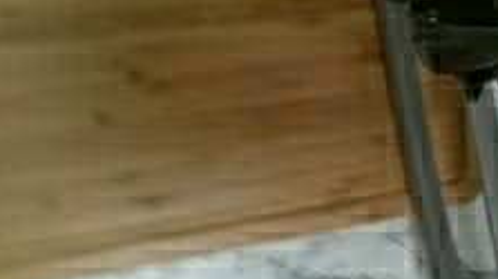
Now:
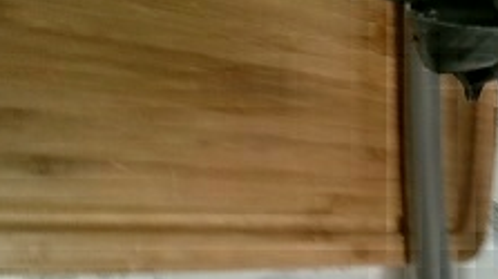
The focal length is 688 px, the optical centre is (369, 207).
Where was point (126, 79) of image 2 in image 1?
[188, 133]
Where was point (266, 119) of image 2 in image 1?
[287, 134]
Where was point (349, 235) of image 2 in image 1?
[365, 201]
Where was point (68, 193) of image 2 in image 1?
[167, 212]
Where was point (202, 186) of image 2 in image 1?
[250, 190]
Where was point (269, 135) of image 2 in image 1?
[290, 145]
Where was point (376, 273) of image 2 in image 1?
[400, 222]
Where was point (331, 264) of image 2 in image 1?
[352, 224]
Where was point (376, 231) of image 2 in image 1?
[386, 194]
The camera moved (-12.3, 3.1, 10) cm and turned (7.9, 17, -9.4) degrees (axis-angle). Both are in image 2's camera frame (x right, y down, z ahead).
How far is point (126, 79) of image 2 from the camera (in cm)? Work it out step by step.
Match in image 1: (188, 133)
Lens distortion: small
Without the rotation = (188, 133) rotated by (-7.9, -17, 9.4) degrees = (-44, 175)
Parallax in x = -44 - 126 = -170 px
Pixels from centre = -44 - 369 = -413 px
Depth = (focal length · move right - pixels from centre · move ahead) / parallax = (688 · (-12.3) - (-413) · 10) / (-170) = (-8462.4 - (-4130)) / (-170) = -4332.4 / (-170) = 25.5 cm
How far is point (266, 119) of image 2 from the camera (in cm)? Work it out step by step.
Match in image 1: (287, 134)
Lens distortion: small
Without the rotation = (287, 134) rotated by (-7.9, -17, 9.4) degrees = (74, 196)
Parallax in x = 74 - 266 = -192 px
Pixels from centre = 74 - 369 = -295 px
Depth = (focal length · move right - pixels from centre · move ahead) / parallax = (688 · (-12.3) - (-295) · 10) / (-192) = (-8462.4 - (-2950)) / (-192) = -5512.4 / (-192) = 28.7 cm
